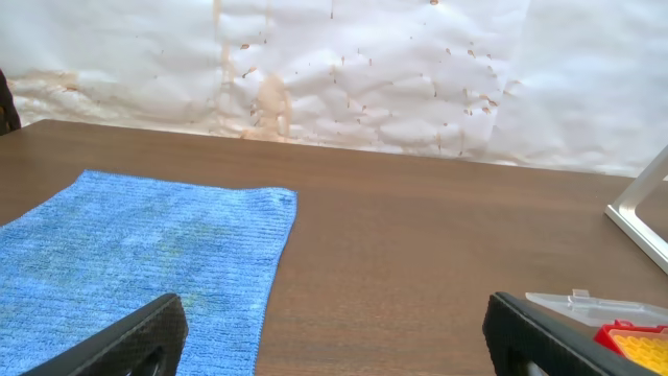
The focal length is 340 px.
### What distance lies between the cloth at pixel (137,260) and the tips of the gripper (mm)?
305 mm

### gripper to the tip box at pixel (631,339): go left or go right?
right

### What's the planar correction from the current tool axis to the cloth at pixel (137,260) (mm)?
left: 201 mm and down: 138 mm

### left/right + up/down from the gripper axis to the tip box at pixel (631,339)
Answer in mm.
right: 204 mm and down: 122 mm

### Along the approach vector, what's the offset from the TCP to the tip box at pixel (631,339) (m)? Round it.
0.10 m

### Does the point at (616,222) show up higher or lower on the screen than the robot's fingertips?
higher

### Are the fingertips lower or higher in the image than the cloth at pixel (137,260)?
lower

